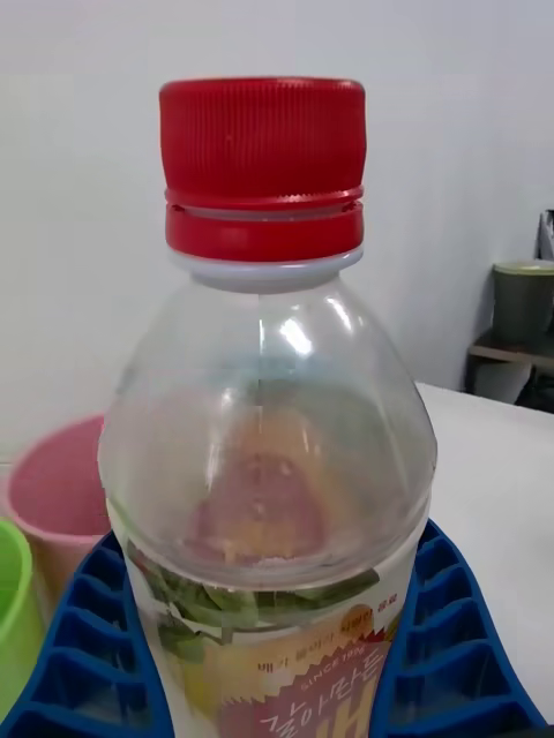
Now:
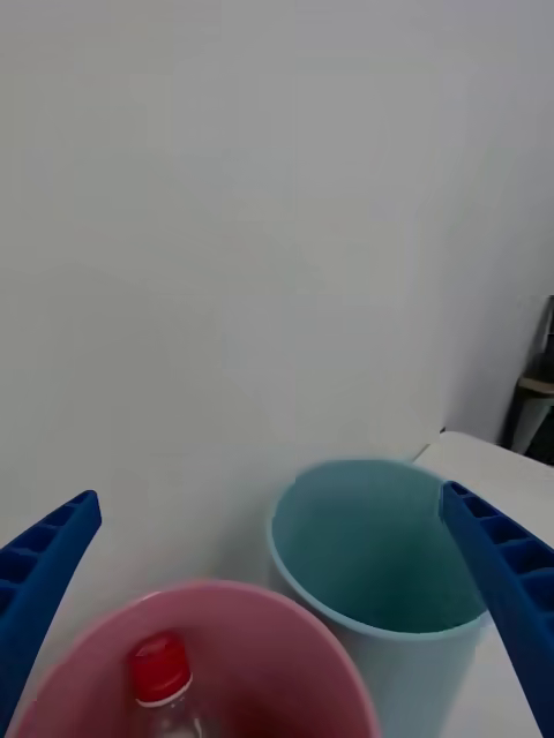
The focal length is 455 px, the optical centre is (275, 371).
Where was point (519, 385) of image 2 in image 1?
[471, 353]
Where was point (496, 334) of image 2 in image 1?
[429, 296]
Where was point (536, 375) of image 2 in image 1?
[489, 344]
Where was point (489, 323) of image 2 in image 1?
[418, 283]
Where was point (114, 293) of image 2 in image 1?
[70, 207]
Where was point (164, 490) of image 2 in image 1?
[119, 364]
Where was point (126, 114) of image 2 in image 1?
[68, 90]
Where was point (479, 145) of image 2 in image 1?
[369, 125]
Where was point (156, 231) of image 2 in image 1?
[95, 168]
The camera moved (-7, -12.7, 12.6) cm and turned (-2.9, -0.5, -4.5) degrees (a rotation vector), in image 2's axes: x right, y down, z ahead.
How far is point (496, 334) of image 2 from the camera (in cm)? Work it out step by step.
Same point in image 1: (429, 296)
Lens distortion: small
Without the rotation = (429, 296) rotated by (2.9, 0.5, 4.5) degrees = (441, 285)
Shift in x = 441 - 496 = -55 px
Pixels from centre = 441 - 275 = 166 px
Depth = (focal length × move right - pixels from centre × move ahead) / shift = (455 × (-7) - 166 × 12.6) / (-55) = (-3185 - 2091.6) / (-55) = -5276.6 / (-55) = 95.9 cm
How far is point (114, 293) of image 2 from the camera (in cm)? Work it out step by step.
Same point in image 1: (70, 207)
Lens distortion: small
Without the rotation = (70, 207) rotated by (2.9, 0.5, 4.5) degrees = (85, 165)
Shift in y = 165 - 293 = -128 px
Pixels from centre = 165 - 371 = -206 px
Depth = (focal length × move down - pixels from centre × move ahead) / shift = (455 × (-12.7) - (-206) × 12.6) / (-128) = (-5778.5 - (-2595.6)) / (-128) = -3182.9 / (-128) = 24.9 cm
